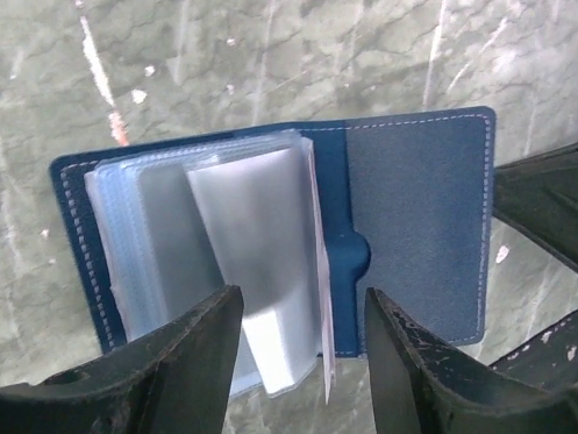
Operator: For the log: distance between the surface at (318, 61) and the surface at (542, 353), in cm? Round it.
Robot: 25 centimetres.
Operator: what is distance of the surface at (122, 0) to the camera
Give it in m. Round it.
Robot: 0.14 metres.
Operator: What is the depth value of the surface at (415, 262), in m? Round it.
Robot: 0.18 metres.
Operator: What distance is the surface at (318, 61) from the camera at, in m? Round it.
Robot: 0.17 metres.
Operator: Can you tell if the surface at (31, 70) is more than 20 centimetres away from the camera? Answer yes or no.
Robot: No.
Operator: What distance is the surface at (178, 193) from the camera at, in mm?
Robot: 149 millimetres.
